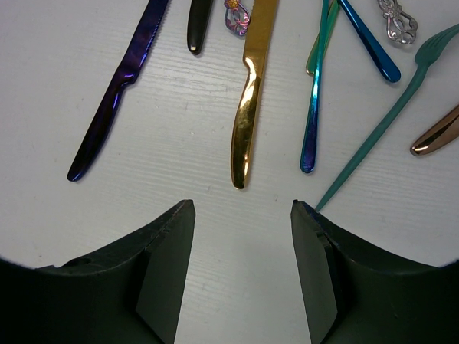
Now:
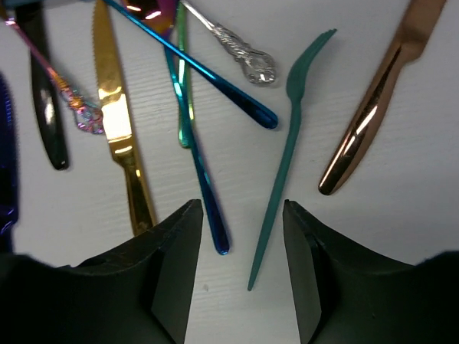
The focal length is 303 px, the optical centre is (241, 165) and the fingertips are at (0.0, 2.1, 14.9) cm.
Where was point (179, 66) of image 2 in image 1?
[332, 4]
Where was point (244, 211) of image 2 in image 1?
[336, 145]
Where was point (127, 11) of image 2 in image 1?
out of view
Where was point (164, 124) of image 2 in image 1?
[298, 48]
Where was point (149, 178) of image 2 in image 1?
[266, 86]
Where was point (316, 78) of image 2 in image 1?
[445, 57]
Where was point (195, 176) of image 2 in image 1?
[307, 100]
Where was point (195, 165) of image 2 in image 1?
[312, 90]
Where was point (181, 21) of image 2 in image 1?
out of view
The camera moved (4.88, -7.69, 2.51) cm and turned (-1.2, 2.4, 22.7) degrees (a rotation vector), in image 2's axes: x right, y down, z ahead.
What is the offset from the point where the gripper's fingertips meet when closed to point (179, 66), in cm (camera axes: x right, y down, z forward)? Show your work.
In image 1: (332, 4)
Lens distortion: small
With the camera's turn undone = (332, 4) rotated by (1.2, -2.4, -22.7) degrees = (249, -23)
Disparity in y = -23 - 66 = -89 px
Pixels from centre = -23 - 165 = -188 px
Depth = (focal length × move down - pixels from centre × move ahead) / disparity = (303 × (-7.69) - (-188) × 2.51) / (-89) = (-2330.07 - (-471.88)) / (-89) = -1858.19 / (-89) = 20.9 cm
Right of the camera = (x - centre x) × depth / focal length = (179 - 241) × 20.9 / 303 = -4.3 cm
Down from the camera = (y - centre y) × depth / focal length = (66 - 165) × 20.9 / 303 = -6.8 cm
From the fingertips = (right, down, depth) - fingertips = (-4.3, -6.8, 20.9) - (0.0, 2.1, 14.9) = (-4.3, -8.9, 6.0) cm
Would the fingertips close on that exact spot? no
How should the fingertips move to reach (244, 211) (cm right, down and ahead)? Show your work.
In image 1: (336, 145)
Lens distortion: small
With the camera's turn undone = (336, 145) rotated by (1.2, -2.4, -22.7) degrees = (307, 107)
Disparity in y = 107 - 211 = -104 px
Pixels from centre = 107 - 165 = -58 px
Depth = (focal length × move down - pixels from centre × move ahead) / disparity = (303 × (-7.69) - (-58) × 2.51) / (-104) = (-2330.07 - (-145.58)) / (-104) = -2184.49 / (-104) = 21.0 cm
Right of the camera = (x - centre x) × depth / focal length = (244 - 241) × 21.0 / 303 = 0.2 cm
Down from the camera = (y - centre y) × depth / focal length = (211 - 165) × 21.0 / 303 = 3.2 cm
From the fingertips = (right, down, depth) - fingertips = (0.2, 3.2, 21.0) - (0.0, 2.1, 14.9) = (0.2, 1.1, 6.1) cm
Would the fingertips close on that exact spot? no
